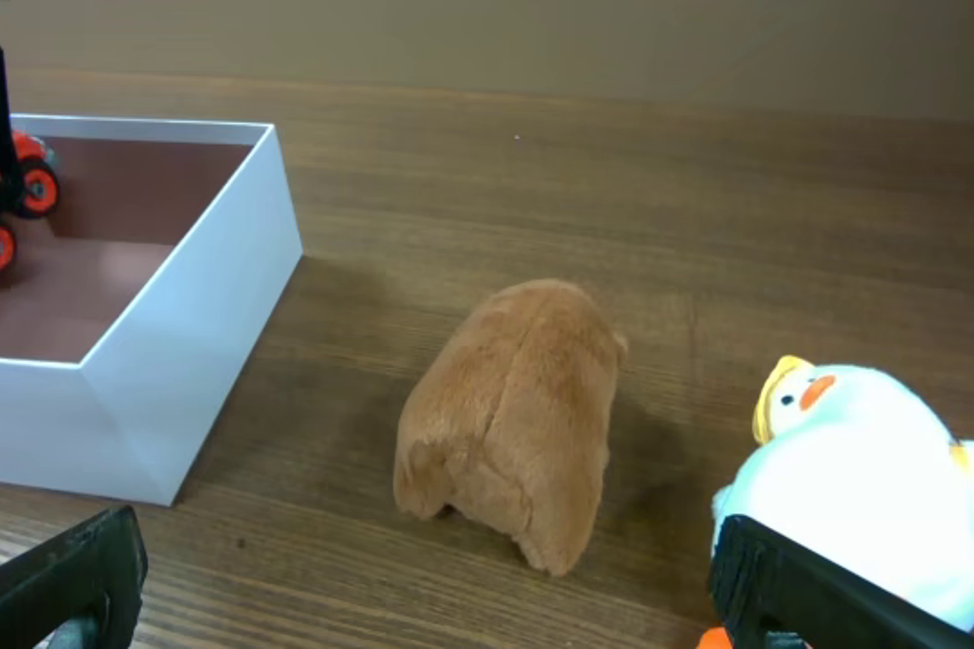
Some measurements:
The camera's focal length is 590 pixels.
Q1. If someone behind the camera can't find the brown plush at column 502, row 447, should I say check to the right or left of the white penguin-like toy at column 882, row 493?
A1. Left.

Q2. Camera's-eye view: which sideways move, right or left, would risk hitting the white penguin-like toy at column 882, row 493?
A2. Right.

